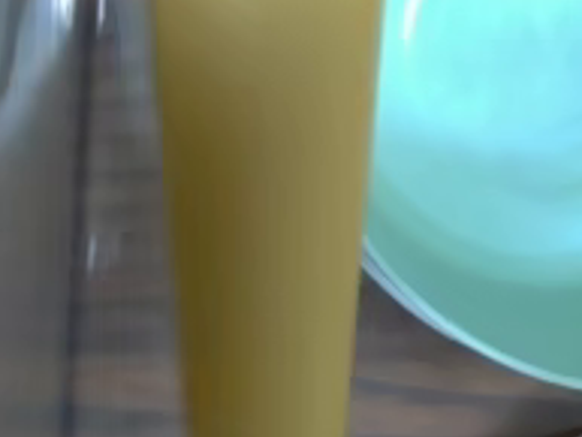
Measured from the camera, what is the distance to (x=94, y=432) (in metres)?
0.208

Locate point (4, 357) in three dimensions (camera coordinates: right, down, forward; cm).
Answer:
(-6.1, 2.9, 20.4)

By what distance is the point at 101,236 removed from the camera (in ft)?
0.676

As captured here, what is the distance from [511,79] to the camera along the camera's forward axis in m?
0.197

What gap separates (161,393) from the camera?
0.686 ft

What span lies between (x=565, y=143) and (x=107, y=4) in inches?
3.85

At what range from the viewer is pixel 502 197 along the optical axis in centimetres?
19.6

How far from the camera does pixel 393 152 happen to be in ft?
0.626

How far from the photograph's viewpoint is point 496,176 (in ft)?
0.644

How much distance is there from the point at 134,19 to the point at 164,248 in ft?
0.159

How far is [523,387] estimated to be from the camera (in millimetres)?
219

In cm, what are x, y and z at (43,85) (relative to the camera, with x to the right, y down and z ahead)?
(-5.1, -2.7, 20.3)

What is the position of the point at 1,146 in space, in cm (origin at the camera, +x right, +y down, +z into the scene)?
(-6.0, -1.5, 20.3)

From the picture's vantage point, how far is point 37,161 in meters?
0.204
